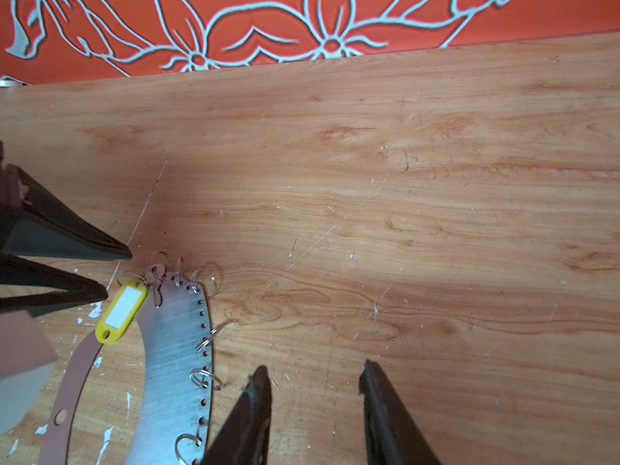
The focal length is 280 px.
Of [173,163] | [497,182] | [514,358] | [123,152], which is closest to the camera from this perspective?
[514,358]

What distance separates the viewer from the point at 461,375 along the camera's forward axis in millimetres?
169

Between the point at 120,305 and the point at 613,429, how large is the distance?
12.95 inches

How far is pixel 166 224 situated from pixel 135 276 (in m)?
0.054

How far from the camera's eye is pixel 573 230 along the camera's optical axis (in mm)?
199

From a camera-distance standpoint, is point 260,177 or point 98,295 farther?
point 260,177

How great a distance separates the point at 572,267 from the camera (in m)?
0.186

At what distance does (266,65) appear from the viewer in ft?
1.351

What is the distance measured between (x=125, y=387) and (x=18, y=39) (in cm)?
67.1

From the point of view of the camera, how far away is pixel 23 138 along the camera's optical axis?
446 millimetres

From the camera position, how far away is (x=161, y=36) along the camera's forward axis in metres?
0.453

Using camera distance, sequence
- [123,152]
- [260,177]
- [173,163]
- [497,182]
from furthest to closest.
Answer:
[123,152]
[173,163]
[260,177]
[497,182]

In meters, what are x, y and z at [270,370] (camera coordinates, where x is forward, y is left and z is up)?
(0.194, 0.027, -0.087)

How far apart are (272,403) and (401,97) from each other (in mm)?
310

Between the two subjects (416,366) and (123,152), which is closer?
(416,366)

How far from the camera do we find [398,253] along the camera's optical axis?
0.217 meters

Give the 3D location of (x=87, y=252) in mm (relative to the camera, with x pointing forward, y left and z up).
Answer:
(175, 136, -11)

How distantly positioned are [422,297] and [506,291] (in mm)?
55

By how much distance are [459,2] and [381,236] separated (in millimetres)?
324

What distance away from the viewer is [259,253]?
24.4cm

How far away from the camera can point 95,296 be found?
7.79 inches

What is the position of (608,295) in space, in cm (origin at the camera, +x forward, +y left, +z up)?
(17.4, -19.0, -3.7)

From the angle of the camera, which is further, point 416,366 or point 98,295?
point 98,295
